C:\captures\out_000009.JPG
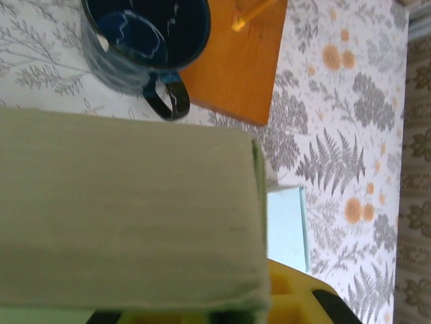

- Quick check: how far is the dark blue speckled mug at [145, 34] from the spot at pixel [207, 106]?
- 3.6 in
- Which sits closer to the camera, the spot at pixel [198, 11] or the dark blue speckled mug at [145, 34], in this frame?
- the spot at pixel [198, 11]
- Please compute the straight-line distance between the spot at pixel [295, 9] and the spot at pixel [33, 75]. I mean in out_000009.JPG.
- 13.1 in
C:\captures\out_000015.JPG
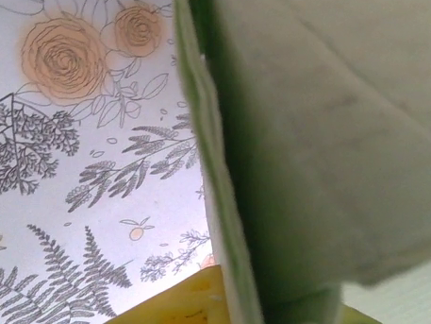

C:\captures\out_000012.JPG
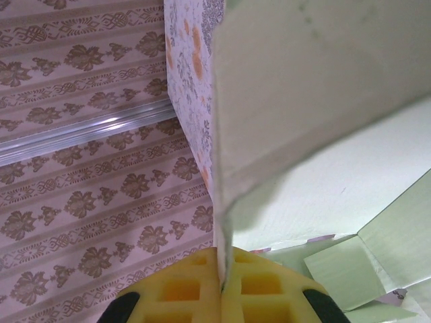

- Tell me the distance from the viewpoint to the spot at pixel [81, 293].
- 22.2 in
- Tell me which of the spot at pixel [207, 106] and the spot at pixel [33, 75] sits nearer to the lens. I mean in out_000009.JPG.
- the spot at pixel [33, 75]
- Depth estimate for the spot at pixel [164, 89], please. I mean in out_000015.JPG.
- 8.5 in
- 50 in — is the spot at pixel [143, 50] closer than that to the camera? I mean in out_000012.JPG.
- yes
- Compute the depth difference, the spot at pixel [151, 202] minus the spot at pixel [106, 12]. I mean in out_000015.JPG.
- 1.4 in
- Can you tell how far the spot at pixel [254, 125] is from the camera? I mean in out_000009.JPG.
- 12.6 in
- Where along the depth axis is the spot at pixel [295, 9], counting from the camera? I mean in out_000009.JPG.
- 14.3 in
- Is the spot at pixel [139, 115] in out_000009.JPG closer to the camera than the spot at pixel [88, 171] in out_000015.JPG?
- no
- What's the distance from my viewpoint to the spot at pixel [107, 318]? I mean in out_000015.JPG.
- 8.7 in
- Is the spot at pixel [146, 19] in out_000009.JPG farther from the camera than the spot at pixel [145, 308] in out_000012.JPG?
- yes
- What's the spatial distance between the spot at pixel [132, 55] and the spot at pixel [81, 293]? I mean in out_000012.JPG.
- 20.5 in
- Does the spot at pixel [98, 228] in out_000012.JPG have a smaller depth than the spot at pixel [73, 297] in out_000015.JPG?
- no
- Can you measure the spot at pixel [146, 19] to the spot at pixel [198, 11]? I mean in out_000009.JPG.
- 2.7 in
